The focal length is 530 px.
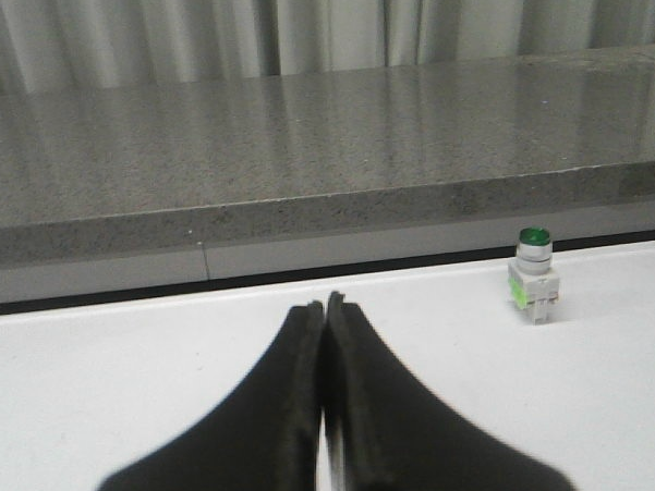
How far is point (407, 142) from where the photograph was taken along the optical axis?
2.090 ft

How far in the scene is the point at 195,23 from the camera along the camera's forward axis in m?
1.03

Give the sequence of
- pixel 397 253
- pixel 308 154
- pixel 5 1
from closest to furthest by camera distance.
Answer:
pixel 397 253 < pixel 308 154 < pixel 5 1

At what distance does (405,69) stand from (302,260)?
65.8cm

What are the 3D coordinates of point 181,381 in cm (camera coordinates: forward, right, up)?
(43.4, -11.6, -10.8)

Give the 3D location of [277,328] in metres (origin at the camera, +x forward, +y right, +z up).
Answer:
(0.486, -0.045, -0.074)

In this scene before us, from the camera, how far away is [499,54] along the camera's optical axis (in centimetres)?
115.3

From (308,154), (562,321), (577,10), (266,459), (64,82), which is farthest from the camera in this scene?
(577,10)

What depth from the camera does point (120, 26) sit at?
1.02m

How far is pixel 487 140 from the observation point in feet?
2.04

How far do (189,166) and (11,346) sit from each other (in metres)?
0.25

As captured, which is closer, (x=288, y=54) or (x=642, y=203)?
(x=642, y=203)

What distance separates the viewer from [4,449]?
38.3cm

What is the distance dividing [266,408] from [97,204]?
0.49 meters

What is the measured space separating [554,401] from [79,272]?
432 millimetres

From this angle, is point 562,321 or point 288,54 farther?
point 288,54

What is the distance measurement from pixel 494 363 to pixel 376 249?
0.17 m

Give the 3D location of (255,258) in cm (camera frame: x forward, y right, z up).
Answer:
(54.3, -7.3, -1.3)

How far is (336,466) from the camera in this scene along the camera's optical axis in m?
0.09

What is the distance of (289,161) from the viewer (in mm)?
598

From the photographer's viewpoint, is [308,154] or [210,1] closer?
[308,154]

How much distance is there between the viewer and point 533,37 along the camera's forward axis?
1178 mm

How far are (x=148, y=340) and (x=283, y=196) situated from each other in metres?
0.18
